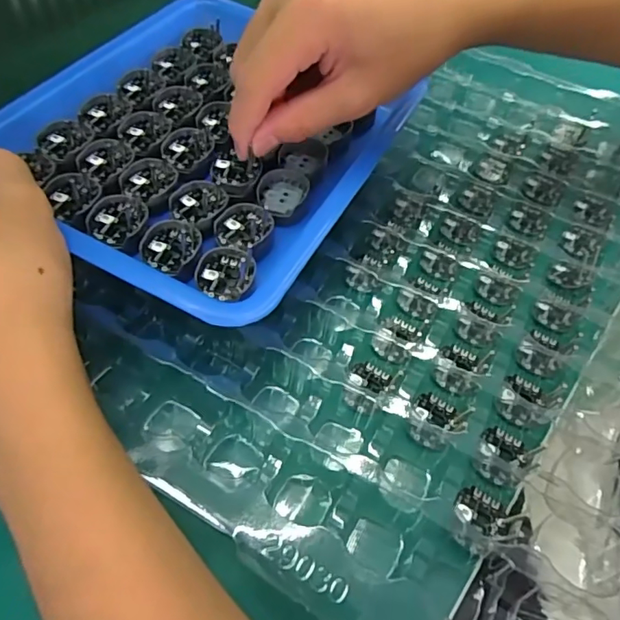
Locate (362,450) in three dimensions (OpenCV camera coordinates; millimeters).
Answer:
(22, 60, 223)

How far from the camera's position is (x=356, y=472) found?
0.217 m

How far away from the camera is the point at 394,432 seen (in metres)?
0.229

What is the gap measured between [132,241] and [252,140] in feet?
0.238

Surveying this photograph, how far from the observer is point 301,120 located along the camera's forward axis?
0.240 metres

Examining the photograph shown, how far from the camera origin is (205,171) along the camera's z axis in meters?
0.271

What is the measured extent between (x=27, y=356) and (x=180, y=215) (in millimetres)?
110

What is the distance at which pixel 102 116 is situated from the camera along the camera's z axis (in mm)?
284

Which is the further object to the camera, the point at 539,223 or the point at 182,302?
the point at 539,223

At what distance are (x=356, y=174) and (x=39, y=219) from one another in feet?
0.477

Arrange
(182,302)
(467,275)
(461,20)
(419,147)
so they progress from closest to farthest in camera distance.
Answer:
(182,302), (461,20), (467,275), (419,147)

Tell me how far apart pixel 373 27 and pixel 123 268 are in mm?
141

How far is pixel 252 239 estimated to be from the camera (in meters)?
0.245

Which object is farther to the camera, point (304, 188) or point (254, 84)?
point (304, 188)

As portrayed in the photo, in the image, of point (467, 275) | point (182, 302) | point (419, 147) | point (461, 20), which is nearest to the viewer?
point (182, 302)

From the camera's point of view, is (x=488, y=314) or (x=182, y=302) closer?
(x=182, y=302)

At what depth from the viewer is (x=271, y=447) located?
0.723 ft

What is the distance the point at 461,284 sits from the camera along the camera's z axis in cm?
28.1

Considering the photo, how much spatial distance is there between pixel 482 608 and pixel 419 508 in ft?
0.130

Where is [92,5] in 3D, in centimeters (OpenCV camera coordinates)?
(-42.9, -60.1, 103.4)

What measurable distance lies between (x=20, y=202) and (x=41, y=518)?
0.378ft

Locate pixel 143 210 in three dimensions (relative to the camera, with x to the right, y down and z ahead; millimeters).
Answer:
(-79, -47, 248)

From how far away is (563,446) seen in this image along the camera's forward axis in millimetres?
219
